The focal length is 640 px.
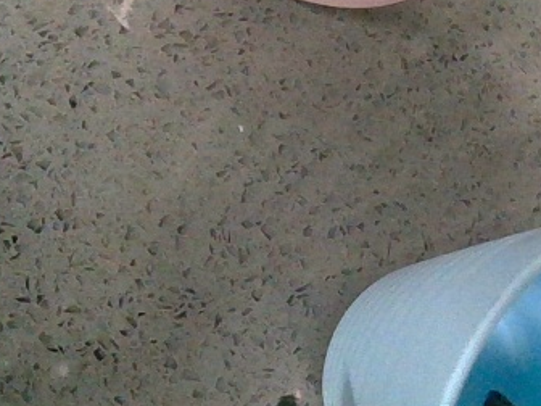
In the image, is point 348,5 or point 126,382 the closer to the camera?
point 126,382

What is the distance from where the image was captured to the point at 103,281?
142 mm

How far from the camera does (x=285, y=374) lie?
0.148m

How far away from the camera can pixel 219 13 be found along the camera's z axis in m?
0.164

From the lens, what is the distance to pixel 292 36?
169mm

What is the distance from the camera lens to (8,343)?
134 mm

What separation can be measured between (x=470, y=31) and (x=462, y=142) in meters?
0.034

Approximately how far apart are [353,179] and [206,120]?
0.128 ft

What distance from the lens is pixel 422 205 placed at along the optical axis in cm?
16.8

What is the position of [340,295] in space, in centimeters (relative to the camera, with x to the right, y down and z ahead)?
(1.7, 2.3, 15.6)

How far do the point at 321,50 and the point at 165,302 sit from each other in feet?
0.249

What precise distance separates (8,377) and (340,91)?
4.05 inches

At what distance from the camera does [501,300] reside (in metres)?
0.071

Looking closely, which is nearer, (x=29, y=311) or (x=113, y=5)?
(x=29, y=311)

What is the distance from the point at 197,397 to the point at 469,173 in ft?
0.309

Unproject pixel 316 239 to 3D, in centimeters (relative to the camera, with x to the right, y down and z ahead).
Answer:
(1.1, 0.9, 15.8)

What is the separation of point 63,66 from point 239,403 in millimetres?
85

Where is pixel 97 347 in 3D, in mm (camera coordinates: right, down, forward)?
(-37, 31, 138)

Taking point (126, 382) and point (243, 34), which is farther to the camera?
point (243, 34)

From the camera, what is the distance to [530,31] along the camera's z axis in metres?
0.192

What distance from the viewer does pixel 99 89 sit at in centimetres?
15.2
